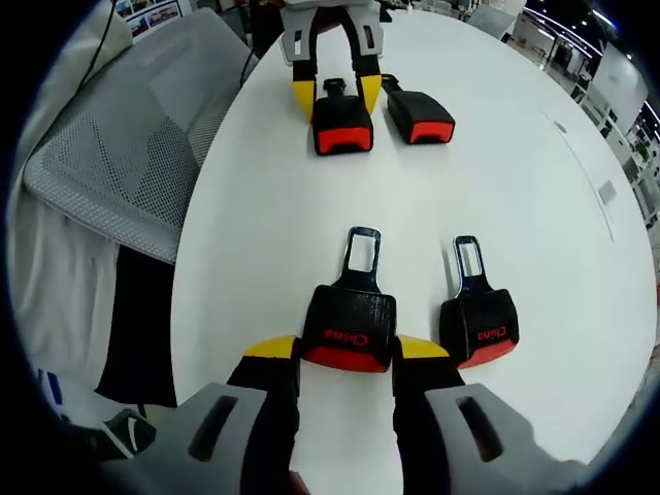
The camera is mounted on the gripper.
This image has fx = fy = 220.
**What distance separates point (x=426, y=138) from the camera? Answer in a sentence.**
I'd say 17.9 cm.

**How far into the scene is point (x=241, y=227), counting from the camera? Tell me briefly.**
Depth: 16.5 cm.

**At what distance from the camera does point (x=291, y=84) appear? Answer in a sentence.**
That's 26.3 cm.

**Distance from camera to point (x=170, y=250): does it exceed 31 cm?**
Nope

